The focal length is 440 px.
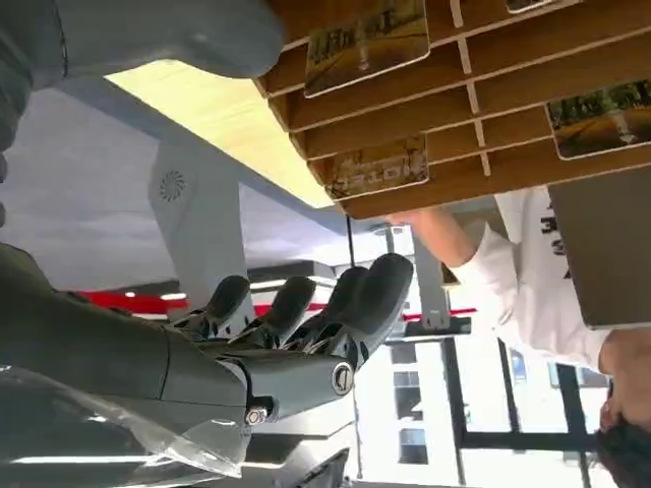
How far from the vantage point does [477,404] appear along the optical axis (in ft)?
15.512

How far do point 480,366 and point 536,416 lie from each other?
683 mm

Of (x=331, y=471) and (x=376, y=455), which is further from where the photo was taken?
(x=376, y=455)

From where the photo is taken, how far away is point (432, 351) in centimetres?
497.6

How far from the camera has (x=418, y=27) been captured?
0.183 metres

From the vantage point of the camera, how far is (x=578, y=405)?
4.442m

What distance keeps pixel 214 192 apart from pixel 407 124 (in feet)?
3.505

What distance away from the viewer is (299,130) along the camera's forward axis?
0.850 ft

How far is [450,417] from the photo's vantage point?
475.1 cm

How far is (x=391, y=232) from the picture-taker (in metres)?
4.111

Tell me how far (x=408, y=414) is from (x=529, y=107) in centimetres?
511.0

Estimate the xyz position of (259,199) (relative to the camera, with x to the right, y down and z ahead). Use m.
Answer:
(-0.458, -0.306, 3.029)

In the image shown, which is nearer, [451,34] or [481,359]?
[451,34]

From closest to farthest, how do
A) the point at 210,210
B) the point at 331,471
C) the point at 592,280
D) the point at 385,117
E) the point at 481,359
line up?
1. the point at 385,117
2. the point at 592,280
3. the point at 210,210
4. the point at 331,471
5. the point at 481,359

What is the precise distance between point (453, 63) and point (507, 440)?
5132mm

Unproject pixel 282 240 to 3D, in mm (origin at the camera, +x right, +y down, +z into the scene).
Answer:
(-420, -34, 4210)

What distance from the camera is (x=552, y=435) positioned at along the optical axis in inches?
175.09

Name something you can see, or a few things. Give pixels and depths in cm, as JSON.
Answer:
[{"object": "organizer", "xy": [495, 71], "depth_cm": 21.8}]
